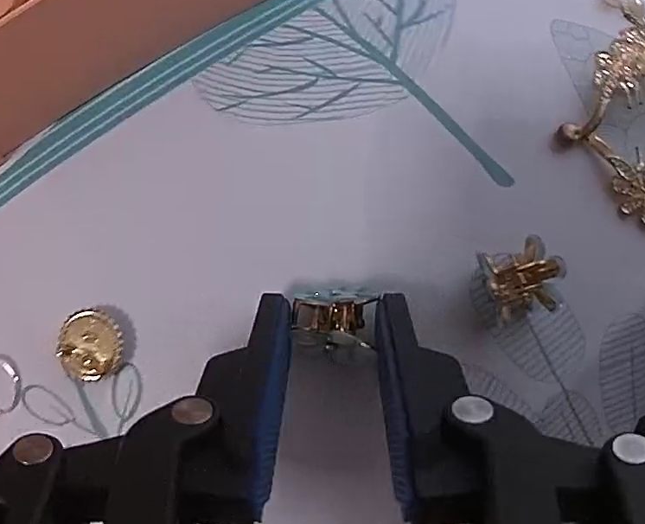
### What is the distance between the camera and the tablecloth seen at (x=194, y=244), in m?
0.143 m

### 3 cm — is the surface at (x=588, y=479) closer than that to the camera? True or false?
false

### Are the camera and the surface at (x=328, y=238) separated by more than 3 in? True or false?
true

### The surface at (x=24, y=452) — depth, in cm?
7.1 cm

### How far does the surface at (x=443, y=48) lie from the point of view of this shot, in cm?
15.6 cm

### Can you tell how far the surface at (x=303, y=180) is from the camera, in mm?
146 mm

